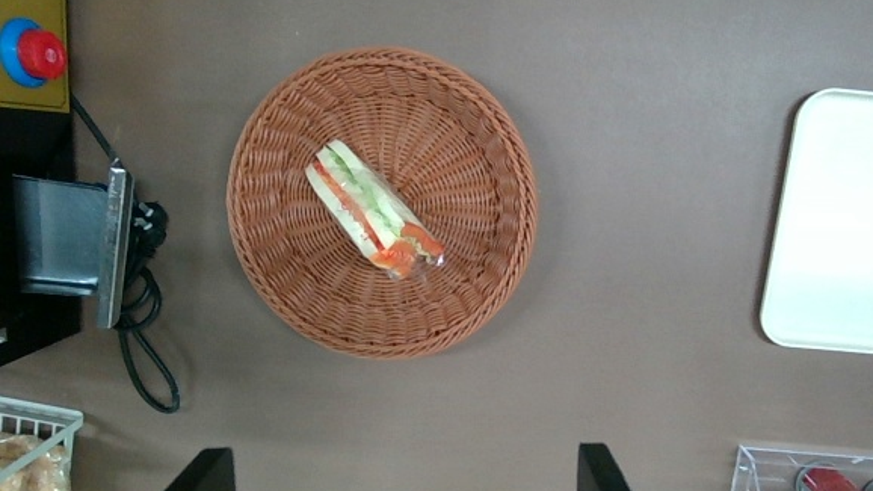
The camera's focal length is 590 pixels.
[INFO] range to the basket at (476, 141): 57.7 centimetres
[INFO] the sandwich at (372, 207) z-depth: 50.5 centimetres
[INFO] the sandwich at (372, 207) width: 5.6 centimetres
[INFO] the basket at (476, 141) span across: 29.3 centimetres
